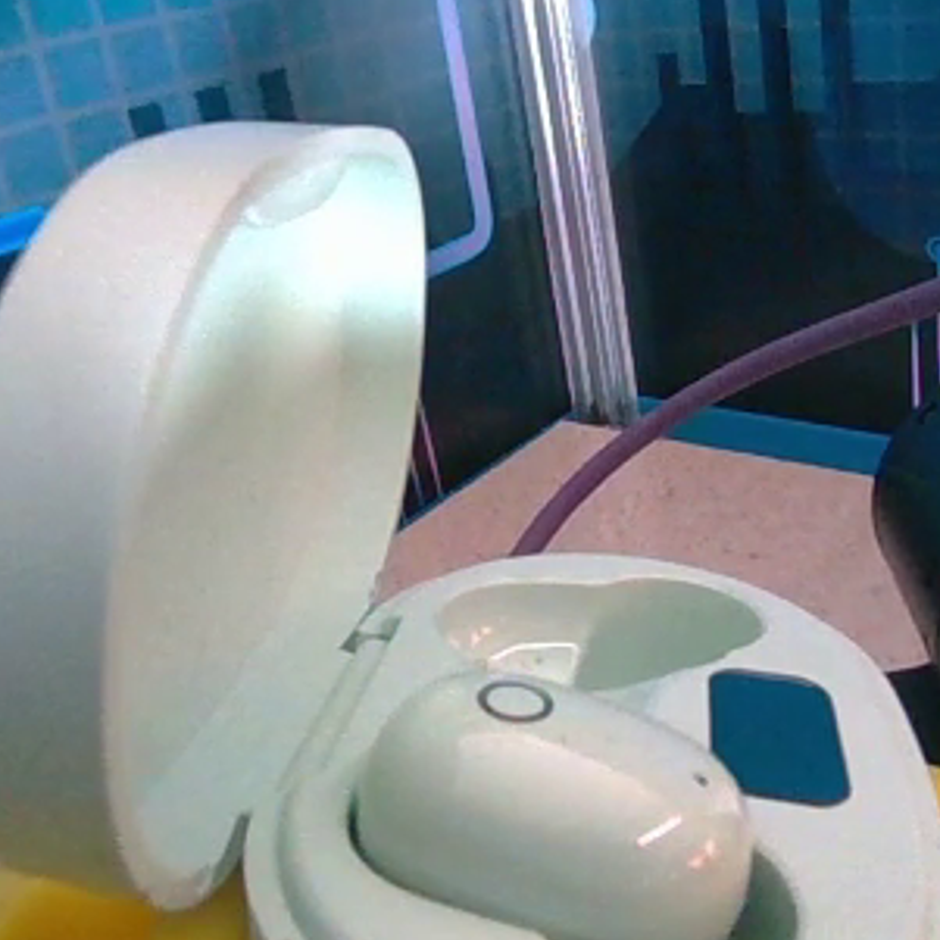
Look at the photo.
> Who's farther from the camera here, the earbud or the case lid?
The case lid
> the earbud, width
~1.2cm
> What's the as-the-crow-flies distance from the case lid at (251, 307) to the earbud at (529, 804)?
~3.8cm
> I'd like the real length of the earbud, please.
~2.0cm
